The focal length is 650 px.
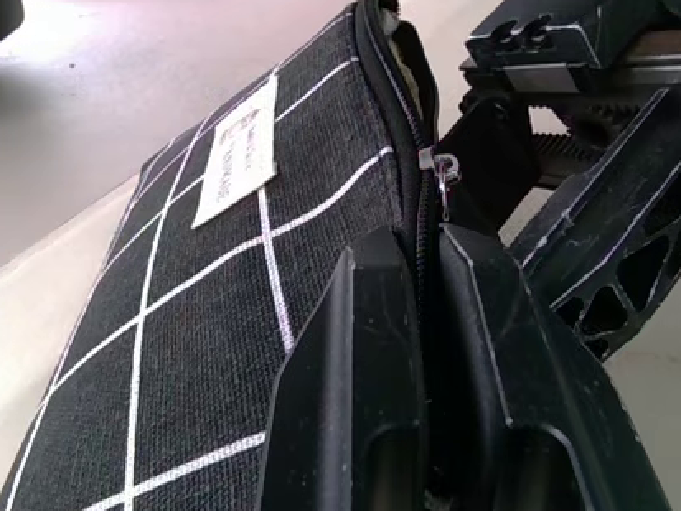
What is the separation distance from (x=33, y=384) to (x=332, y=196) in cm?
11.4

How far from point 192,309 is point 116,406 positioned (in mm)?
25

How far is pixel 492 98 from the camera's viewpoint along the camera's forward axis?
0.162 metres

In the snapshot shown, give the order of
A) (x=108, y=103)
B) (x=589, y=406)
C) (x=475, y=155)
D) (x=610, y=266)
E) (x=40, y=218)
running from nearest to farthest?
(x=589, y=406) → (x=610, y=266) → (x=475, y=155) → (x=40, y=218) → (x=108, y=103)

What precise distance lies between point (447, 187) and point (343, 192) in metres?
0.022

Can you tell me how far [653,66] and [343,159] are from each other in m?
0.063

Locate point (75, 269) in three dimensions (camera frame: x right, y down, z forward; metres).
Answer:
(-0.093, 0.005, 0.231)

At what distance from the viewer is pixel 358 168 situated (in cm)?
12.9

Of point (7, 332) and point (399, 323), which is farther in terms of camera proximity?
point (7, 332)

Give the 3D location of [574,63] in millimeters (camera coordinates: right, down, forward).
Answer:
(48, -40, 131)

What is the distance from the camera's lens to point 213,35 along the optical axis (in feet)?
1.467

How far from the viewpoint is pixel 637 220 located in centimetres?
10.6

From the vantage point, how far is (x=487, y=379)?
66 mm

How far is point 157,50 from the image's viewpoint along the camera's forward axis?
423 millimetres

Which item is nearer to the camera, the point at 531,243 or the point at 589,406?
the point at 589,406

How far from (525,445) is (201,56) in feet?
1.280

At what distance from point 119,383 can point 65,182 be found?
0.558 feet

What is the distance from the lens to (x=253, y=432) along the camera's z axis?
0.354ft

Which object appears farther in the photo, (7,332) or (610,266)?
(7,332)

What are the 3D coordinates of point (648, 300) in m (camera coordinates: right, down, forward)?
(0.052, 0.008, 0.109)

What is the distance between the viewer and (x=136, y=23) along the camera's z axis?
18.65 inches

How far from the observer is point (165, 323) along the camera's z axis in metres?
0.142

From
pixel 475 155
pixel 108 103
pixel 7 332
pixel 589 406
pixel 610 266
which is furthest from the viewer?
pixel 108 103
